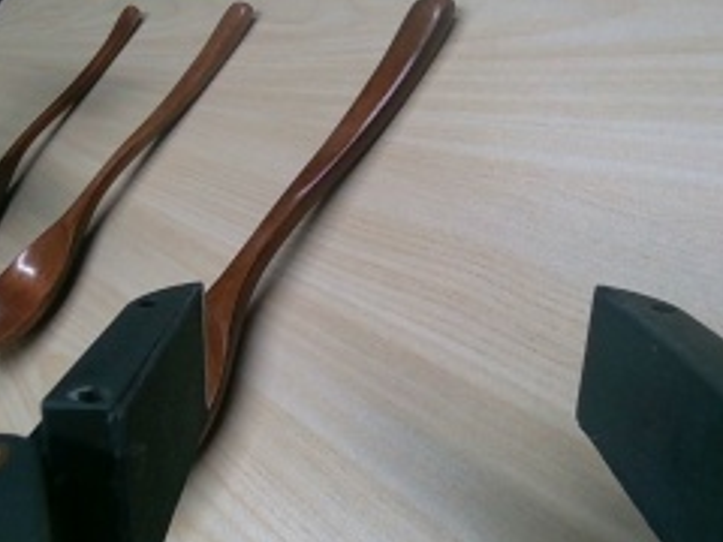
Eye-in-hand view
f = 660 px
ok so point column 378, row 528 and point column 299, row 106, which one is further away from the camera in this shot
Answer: point column 299, row 106
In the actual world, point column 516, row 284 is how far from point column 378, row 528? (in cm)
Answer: about 5.9 centimeters
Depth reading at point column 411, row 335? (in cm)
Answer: about 15.2 centimeters
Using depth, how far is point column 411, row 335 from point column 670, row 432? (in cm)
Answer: about 8.2 centimeters
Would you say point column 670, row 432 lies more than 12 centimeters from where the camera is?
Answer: no
